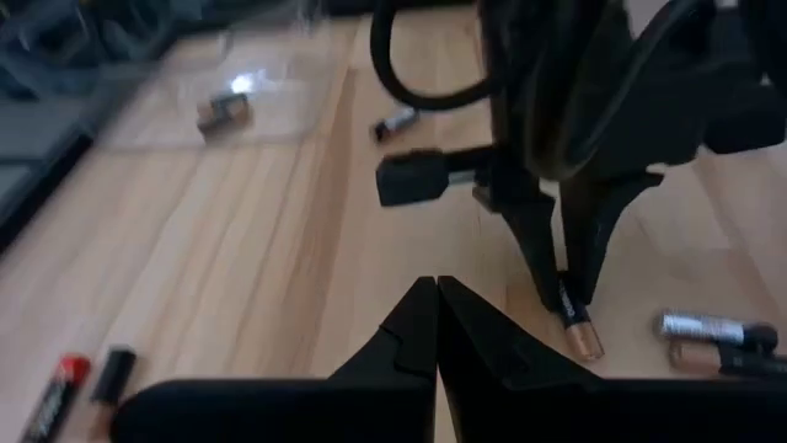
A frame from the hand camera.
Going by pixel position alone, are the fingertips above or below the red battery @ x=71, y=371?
above
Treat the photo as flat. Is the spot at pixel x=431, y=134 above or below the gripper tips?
above
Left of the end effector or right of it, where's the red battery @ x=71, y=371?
left
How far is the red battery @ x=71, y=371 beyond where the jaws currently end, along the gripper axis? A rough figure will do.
around 0.09 m
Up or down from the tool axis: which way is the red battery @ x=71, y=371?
down
